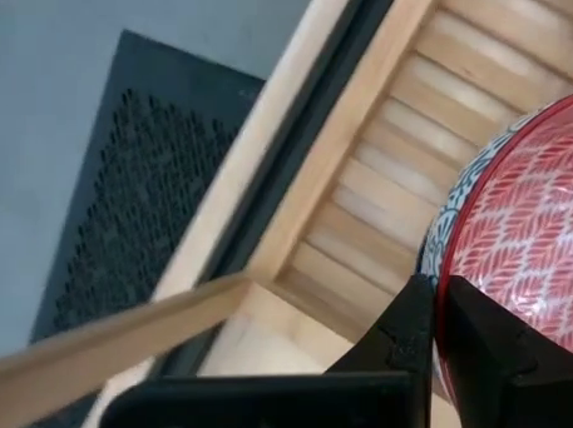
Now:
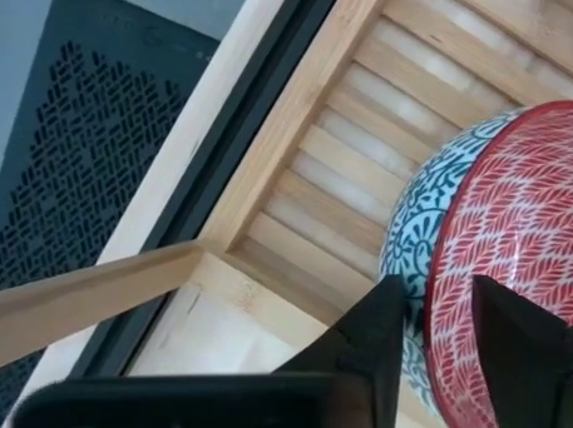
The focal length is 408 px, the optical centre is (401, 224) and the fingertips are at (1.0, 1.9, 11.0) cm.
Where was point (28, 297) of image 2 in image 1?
[94, 336]
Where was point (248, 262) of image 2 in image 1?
[292, 290]
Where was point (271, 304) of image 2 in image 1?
[313, 332]
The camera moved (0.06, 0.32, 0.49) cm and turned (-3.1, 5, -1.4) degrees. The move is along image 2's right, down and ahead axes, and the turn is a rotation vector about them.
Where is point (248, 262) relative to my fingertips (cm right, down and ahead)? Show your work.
In image 1: (292, 290)
Lens distortion: small
Corrected for the turn = (292, 290) rotated by (3.1, -5, 1.4) degrees = (252, 266)
Shift in x = 252 - 248 = 4 px, too small to triangulate
Estimated depth ~ 20.3 cm
Right of the camera = (x - centre x) * depth / focal length = (248 - 401) * 20.3 / 408 = -7.6 cm
Down from the camera = (y - centre y) * depth / focal length = (262 - 224) * 20.3 / 408 = 1.9 cm
From the fingertips = (right, down, depth) - fingertips = (-7.6, 1.9, 20.3) - (1.0, 1.9, 11.0) = (-8.6, 0.0, 9.3) cm
Between the fingers? no
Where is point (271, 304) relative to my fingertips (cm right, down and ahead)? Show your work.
In image 1: (313, 332)
Lens distortion: small
Corrected for the turn = (313, 332) rotated by (3.1, -5, 1.4) degrees = (274, 308)
Shift in y = 308 - 304 = 4 px, too small to triangulate
Estimated depth ~ 19.1 cm
Right of the camera = (x - centre x) * depth / focal length = (271 - 401) * 19.1 / 408 = -6.1 cm
Down from the camera = (y - centre y) * depth / focal length = (304 - 224) * 19.1 / 408 = 3.7 cm
From the fingertips = (right, down, depth) - fingertips = (-6.1, 3.7, 19.1) - (1.0, 1.9, 11.0) = (-7.1, 1.8, 8.1) cm
Between the fingers? no
